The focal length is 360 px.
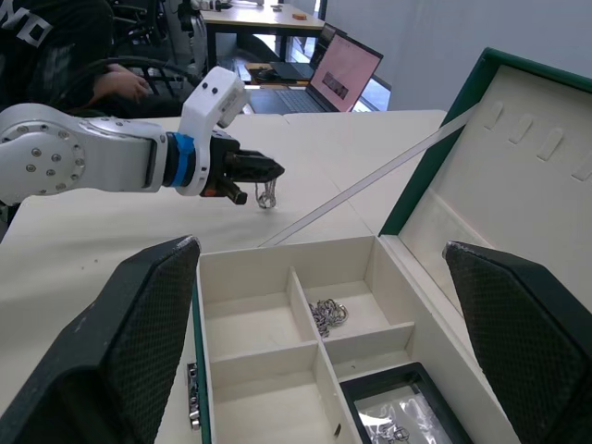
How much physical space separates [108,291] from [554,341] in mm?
80

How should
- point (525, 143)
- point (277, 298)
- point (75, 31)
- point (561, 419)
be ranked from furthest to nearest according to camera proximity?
point (75, 31), point (277, 298), point (525, 143), point (561, 419)

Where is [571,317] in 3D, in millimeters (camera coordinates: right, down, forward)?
(48, 17, 63)

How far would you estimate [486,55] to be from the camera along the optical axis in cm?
26.0

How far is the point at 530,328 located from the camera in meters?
0.068

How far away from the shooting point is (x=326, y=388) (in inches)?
9.53

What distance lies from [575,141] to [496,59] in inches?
3.44

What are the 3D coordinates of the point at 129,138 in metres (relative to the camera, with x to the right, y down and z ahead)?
(-0.132, -0.066, 0.287)

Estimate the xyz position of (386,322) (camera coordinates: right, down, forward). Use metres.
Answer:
(0.078, 0.087, 0.313)

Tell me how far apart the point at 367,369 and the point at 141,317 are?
0.246 meters

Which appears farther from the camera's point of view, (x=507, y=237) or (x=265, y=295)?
(x=265, y=295)

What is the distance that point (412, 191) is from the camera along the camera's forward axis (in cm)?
31.3

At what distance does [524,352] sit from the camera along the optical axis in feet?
0.229

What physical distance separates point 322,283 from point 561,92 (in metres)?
0.226

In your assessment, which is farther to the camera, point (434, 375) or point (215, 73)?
point (215, 73)

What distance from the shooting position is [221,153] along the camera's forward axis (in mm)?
342

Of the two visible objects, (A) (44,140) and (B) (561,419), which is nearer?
(B) (561,419)

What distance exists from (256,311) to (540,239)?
0.217m

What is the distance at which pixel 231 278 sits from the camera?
0.305m

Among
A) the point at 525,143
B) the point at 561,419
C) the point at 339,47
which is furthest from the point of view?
the point at 339,47

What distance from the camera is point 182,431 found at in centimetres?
23.7

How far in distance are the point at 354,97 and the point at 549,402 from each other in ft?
3.422

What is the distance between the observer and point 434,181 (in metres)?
0.305
